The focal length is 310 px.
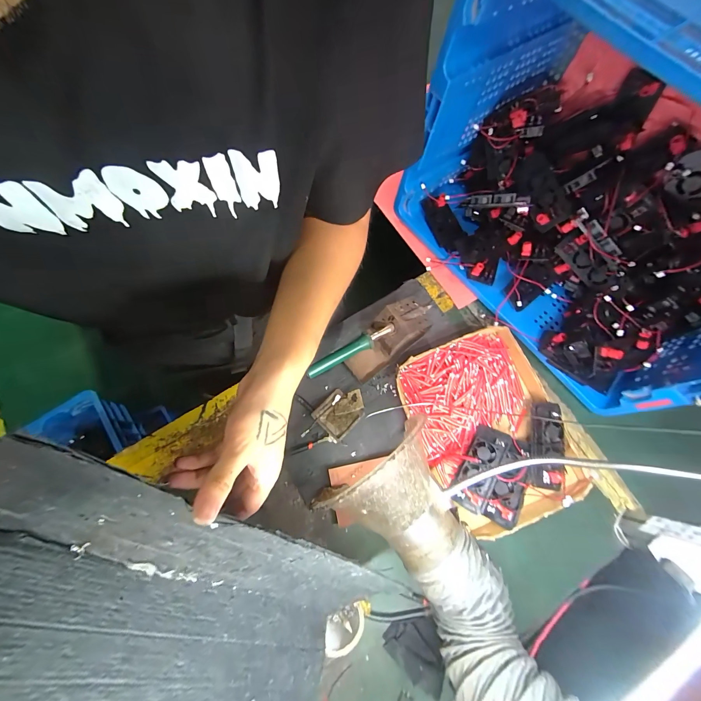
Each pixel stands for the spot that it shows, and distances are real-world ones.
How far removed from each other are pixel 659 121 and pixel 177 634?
0.969 metres

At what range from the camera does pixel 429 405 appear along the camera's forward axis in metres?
0.552

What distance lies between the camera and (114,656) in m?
0.248

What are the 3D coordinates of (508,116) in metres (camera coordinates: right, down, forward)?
(0.279, -0.412, 0.544)

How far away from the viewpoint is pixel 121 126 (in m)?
0.174

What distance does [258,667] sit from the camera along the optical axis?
34.2cm

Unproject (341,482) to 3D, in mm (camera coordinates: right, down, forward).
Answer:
(-15, 222, 521)

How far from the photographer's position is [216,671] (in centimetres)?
30.6

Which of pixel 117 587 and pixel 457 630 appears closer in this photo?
pixel 117 587

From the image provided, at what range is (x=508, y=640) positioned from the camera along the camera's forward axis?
1.290 ft

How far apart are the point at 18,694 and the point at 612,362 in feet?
2.438

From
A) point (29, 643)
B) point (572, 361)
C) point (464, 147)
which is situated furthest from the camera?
point (464, 147)

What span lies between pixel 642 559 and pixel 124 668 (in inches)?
26.98

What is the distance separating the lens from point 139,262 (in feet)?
0.932

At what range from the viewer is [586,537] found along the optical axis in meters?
0.518

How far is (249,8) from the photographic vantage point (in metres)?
0.150

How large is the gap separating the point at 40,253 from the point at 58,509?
20.0cm

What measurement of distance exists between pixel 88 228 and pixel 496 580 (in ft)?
1.951

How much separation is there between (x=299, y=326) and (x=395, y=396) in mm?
329

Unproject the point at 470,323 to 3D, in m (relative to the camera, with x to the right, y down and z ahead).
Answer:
(0.244, -0.054, 0.629)

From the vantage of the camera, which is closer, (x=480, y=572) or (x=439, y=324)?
(x=480, y=572)

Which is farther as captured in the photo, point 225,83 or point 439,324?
point 439,324

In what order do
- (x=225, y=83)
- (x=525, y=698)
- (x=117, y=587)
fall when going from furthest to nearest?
(x=525, y=698) → (x=117, y=587) → (x=225, y=83)
